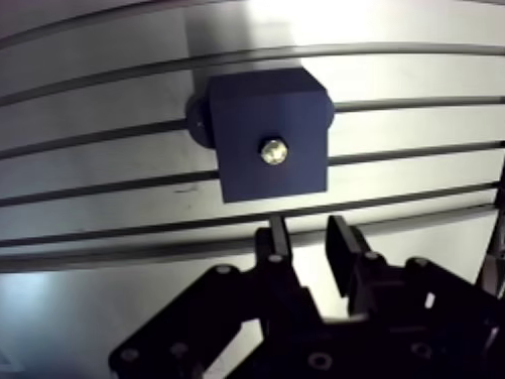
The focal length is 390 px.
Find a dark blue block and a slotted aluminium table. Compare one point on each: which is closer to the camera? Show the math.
Dark blue block: at (262, 105), depth ≈ 23.6 cm
Slotted aluminium table: at (66, 207), depth ≈ 34.4 cm
Depths: 23.6 < 34.4
Closer: dark blue block
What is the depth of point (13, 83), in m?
0.279
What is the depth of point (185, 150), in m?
0.323
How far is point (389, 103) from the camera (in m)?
0.317
